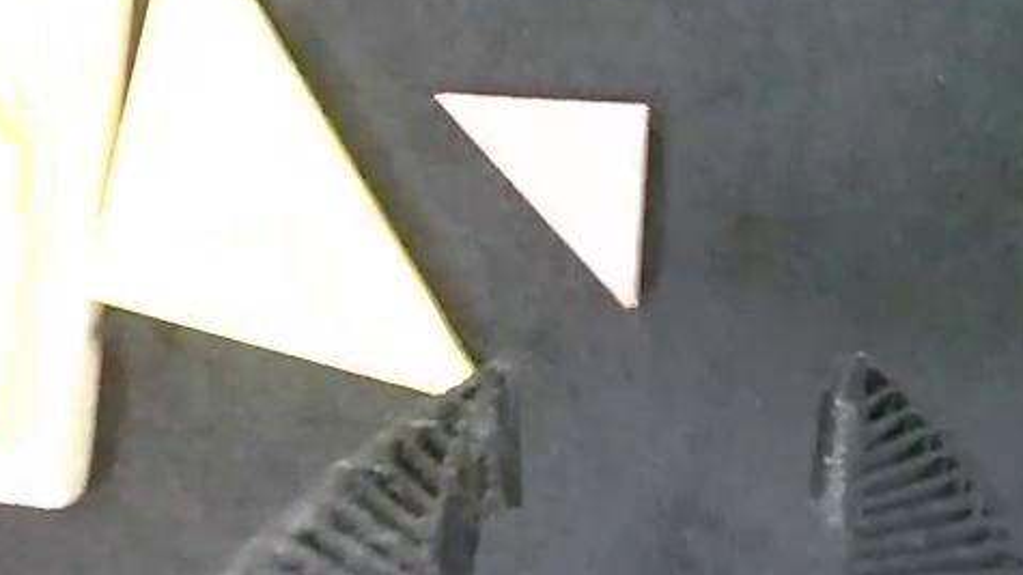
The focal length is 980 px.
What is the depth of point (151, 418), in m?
0.176
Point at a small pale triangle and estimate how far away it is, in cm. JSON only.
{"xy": [569, 177], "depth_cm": 17.1}
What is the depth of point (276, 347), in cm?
17.2
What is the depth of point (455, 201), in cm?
17.3
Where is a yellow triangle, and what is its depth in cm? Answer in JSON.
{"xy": [237, 218], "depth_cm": 16.9}
